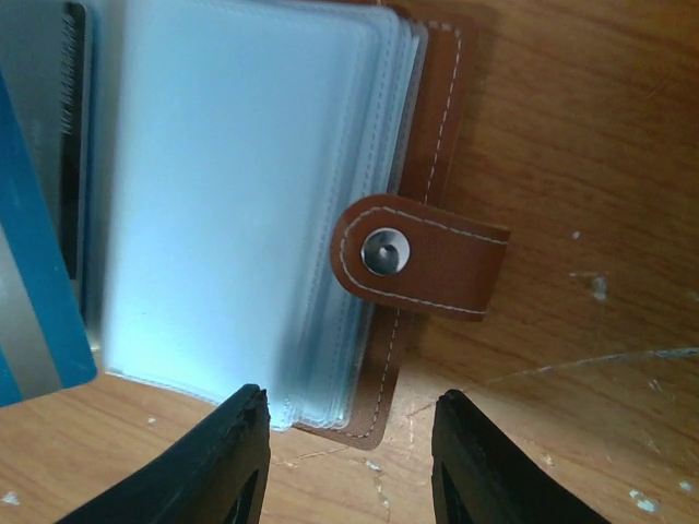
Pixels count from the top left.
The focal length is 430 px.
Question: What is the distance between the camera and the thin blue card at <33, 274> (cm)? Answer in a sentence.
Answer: From the lens, the thin blue card at <33, 274> is about 9.7 cm away.

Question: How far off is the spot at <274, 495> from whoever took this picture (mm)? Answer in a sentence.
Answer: Seen from the camera, the spot at <274, 495> lies at a depth of 127 mm.

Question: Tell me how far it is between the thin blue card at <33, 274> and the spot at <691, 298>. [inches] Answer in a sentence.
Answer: The real-world distance between the thin blue card at <33, 274> and the spot at <691, 298> is approximately 5.8 in.

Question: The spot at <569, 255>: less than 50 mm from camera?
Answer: Nope

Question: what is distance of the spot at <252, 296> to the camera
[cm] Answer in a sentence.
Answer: The spot at <252, 296> has a depth from the camera of 9.9 cm.

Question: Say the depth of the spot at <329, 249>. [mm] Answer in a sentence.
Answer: From the viewpoint of this photo, the spot at <329, 249> is 86 mm away.

